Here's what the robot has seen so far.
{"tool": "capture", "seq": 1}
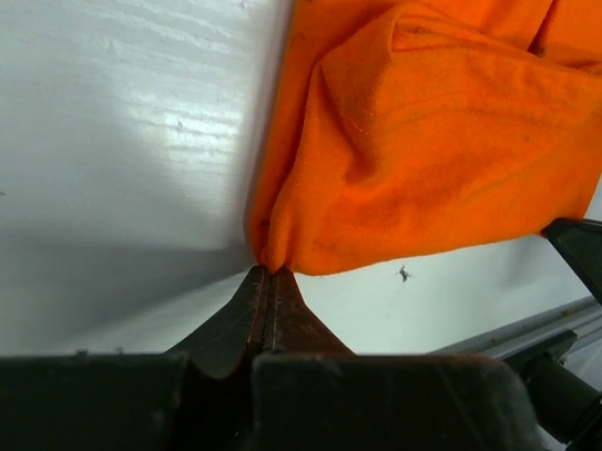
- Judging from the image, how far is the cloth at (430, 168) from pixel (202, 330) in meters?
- 0.116 metres
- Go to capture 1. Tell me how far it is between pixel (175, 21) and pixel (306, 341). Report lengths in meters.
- 0.079 metres
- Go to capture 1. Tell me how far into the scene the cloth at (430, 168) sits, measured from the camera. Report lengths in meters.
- 0.170 metres
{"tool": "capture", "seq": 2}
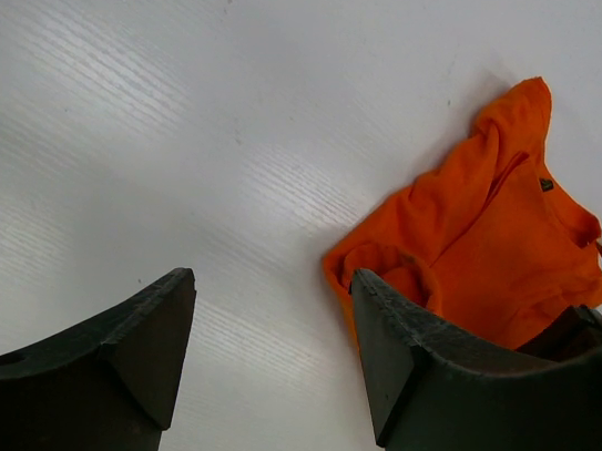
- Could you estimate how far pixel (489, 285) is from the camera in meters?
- 0.363 metres
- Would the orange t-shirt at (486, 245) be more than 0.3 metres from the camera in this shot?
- Yes
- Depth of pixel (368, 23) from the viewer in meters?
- 0.304 metres
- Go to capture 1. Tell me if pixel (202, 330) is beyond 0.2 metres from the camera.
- No
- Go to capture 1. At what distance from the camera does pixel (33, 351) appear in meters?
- 0.121 metres
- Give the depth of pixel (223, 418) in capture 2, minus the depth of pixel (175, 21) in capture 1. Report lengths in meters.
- 0.215 metres
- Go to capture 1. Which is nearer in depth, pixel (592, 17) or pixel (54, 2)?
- Pixel (54, 2)
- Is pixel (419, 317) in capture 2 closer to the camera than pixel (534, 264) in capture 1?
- Yes
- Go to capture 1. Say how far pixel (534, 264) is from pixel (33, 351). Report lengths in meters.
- 0.332 metres
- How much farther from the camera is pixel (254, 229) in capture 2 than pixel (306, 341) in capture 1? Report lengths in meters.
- 0.216 metres
